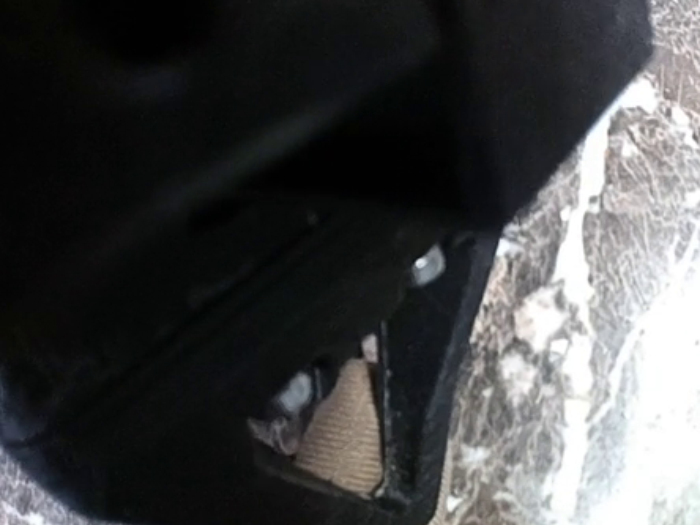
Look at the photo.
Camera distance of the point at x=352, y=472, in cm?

8.4cm, roughly.

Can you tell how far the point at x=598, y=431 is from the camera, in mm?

Somewhere near 107mm.

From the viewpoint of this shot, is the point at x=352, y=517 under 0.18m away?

Yep.

